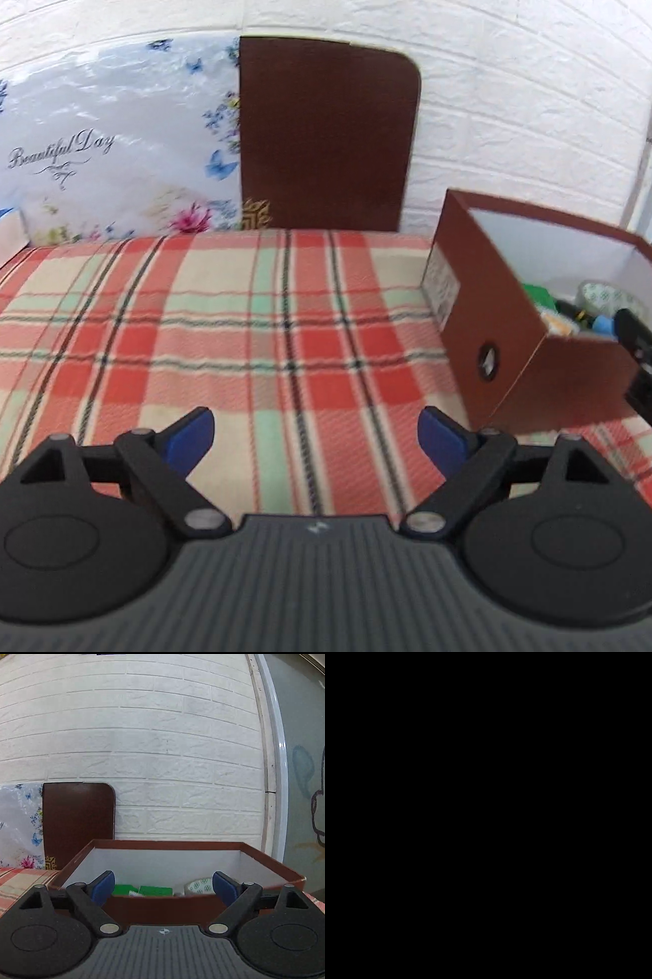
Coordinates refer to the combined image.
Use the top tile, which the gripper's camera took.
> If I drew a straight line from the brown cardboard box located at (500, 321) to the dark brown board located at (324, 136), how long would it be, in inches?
11.8
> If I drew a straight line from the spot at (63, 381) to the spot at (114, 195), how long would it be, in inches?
10.4
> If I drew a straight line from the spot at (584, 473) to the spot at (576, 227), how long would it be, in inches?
13.7
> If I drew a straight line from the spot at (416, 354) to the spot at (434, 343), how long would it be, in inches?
0.9
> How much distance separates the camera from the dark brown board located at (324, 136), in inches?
15.5
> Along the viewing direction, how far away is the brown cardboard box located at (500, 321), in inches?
8.5
